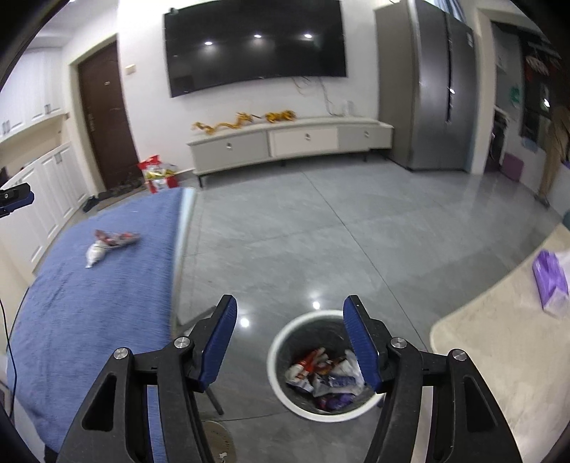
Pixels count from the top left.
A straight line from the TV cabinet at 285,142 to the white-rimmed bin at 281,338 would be 1.60 m long.
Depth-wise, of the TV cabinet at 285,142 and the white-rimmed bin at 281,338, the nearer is the white-rimmed bin.
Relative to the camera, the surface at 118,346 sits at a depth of 0.20 m.
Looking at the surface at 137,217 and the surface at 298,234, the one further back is the surface at 298,234.
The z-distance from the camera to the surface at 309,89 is 1.64 m.
